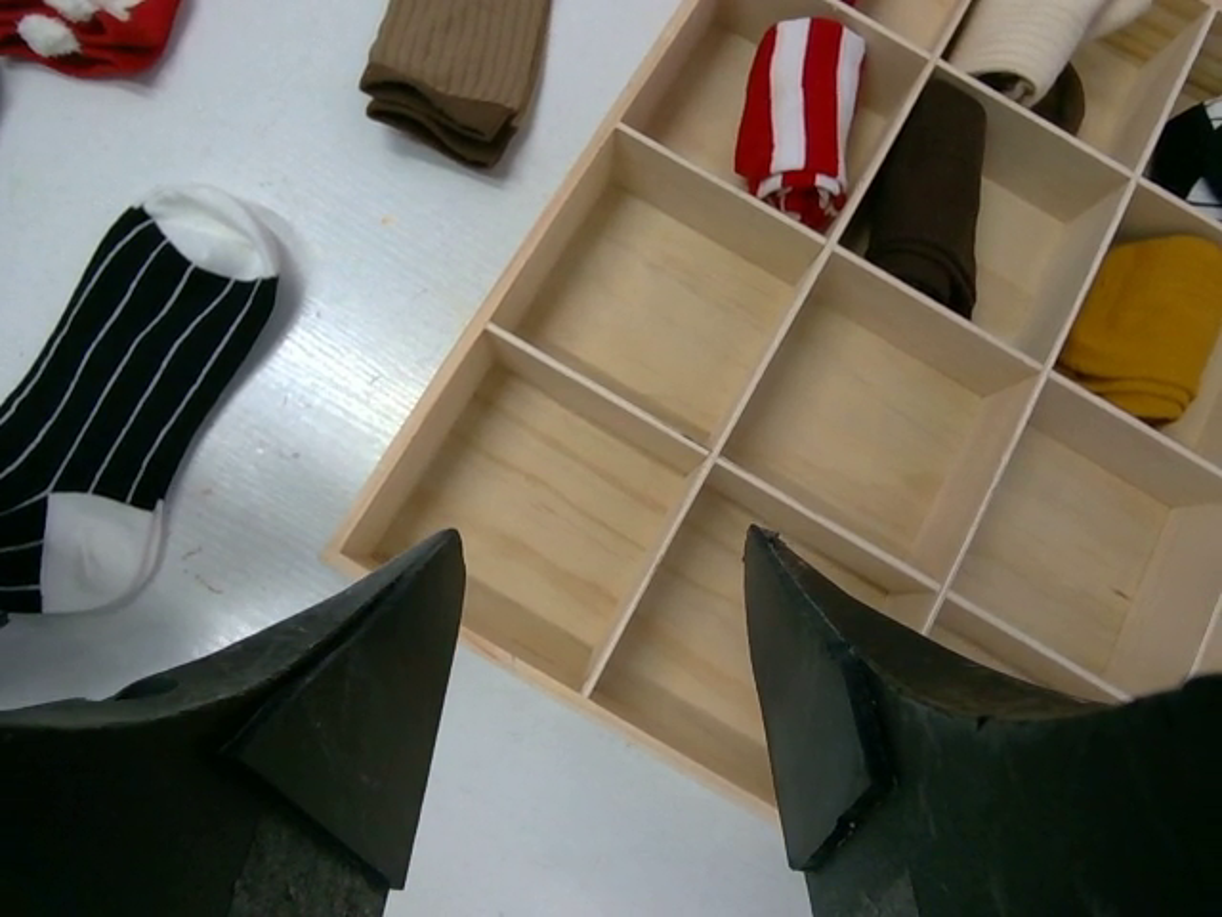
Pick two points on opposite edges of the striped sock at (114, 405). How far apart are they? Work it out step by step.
Real span ~ 19.9 cm
Edges: (21, 611), (212, 190)
Apparent span = sqrt((212 - 21)**2 + (611 - 190)**2) = 462 px
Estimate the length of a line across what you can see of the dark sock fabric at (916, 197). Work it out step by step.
Real span ~ 4.7 cm
Edges: (873, 195), (978, 202)
Apparent span = sqrt((978 - 873)**2 + (202 - 195)**2) = 105 px
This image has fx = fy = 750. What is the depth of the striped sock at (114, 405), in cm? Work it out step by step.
Depth = focal length * real span / apparent span = 750 * 19.9 / 462 = 32.3 cm
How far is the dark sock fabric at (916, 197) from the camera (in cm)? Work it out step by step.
Depth = focal length * real span / apparent span = 750 * 4.7 / 105 = 33.6 cm
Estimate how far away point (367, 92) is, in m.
0.344
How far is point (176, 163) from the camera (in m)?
0.358
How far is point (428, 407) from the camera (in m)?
0.299
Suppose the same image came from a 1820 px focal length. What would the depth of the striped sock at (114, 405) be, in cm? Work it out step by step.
Depth = focal length * real span / apparent span = 1820 * 19.9 / 462 = 78.4 cm
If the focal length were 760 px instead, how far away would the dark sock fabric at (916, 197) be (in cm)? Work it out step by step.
Depth = focal length * real span / apparent span = 760 * 4.7 / 105 = 34.0 cm
